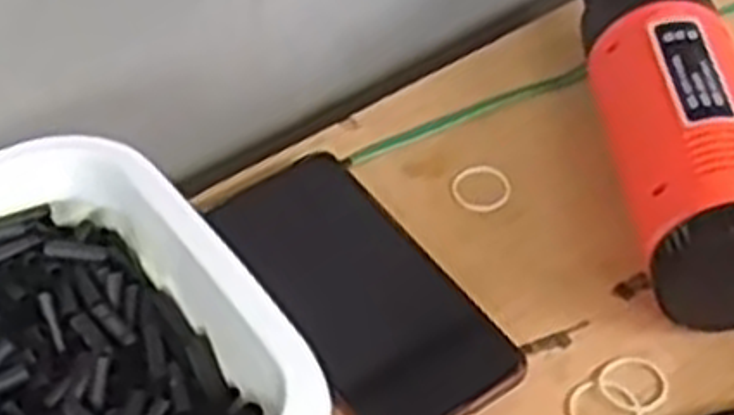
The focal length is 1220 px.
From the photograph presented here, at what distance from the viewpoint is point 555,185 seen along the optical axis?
1.991 feet

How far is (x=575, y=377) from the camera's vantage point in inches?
20.73

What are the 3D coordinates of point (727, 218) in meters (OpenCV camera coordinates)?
(0.146, 0.005, 0.489)

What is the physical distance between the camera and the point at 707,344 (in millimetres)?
533

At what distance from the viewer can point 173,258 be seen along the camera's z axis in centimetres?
49.8

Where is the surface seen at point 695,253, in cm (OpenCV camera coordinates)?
(13.6, 1.9, 50.1)

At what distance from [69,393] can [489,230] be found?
0.212m

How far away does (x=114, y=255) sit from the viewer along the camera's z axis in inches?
20.70

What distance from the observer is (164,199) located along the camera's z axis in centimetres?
51.1

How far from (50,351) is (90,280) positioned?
1.38 inches

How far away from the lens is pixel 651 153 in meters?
0.535

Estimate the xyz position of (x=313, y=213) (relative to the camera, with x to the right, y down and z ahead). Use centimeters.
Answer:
(-2.6, 0.3, 60.9)

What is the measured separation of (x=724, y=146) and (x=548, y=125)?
13.5 cm

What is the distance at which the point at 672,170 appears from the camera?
20.40 inches

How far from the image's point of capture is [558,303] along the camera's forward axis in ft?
1.828
